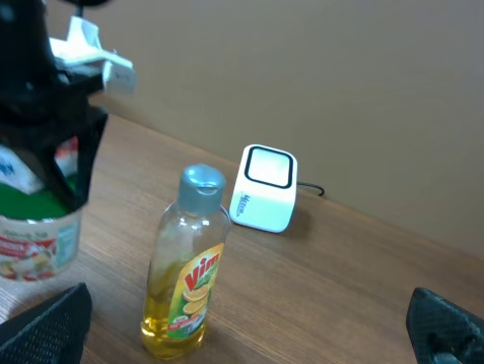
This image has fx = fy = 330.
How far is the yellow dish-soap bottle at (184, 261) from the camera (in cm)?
24.5
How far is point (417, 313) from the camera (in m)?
0.090
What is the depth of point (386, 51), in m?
0.519
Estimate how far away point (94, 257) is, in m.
0.355
